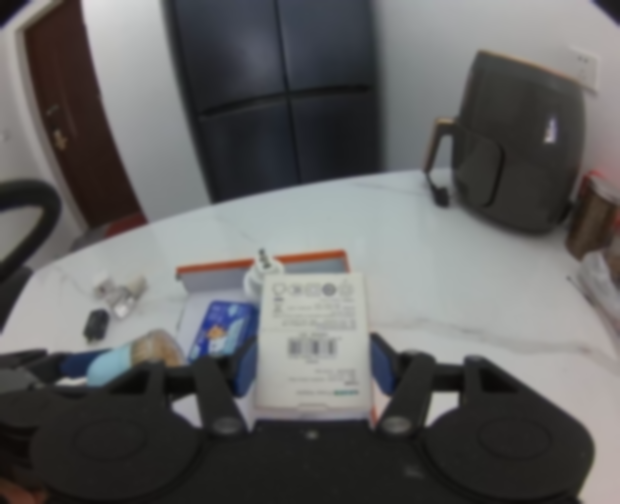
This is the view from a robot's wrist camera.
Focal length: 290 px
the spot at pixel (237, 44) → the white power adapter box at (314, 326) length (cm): 124
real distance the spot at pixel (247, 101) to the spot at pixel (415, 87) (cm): 70
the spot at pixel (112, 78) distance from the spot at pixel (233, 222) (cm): 102
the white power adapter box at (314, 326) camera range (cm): 13
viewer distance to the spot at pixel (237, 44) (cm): 88
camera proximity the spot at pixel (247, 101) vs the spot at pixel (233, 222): spot at pixel (233, 222)
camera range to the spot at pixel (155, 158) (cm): 108
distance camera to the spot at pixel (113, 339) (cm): 34
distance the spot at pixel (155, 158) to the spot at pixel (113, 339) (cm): 104
